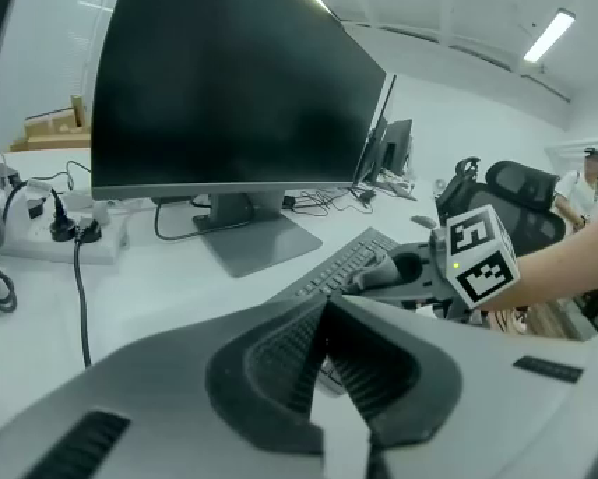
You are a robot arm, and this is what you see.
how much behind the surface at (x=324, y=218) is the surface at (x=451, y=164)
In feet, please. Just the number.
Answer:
7.7
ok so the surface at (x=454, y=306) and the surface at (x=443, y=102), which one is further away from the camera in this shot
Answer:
surface at (x=443, y=102)
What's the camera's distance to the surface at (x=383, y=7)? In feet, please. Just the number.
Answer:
6.8
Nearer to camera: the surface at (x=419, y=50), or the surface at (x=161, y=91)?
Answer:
surface at (x=161, y=91)
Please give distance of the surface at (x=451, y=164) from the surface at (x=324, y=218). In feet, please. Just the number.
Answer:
12.1
